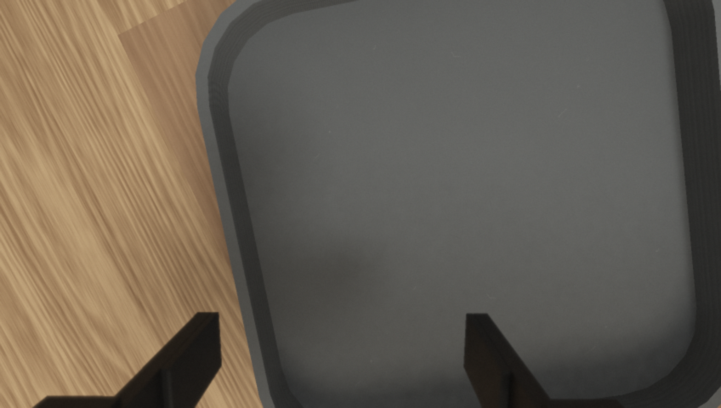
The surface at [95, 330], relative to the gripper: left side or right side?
Left
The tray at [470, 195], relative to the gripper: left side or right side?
Right
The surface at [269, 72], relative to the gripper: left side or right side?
Left
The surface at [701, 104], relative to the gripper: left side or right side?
Right
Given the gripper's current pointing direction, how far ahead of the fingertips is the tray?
14.0 cm
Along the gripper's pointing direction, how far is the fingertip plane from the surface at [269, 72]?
14.8 cm
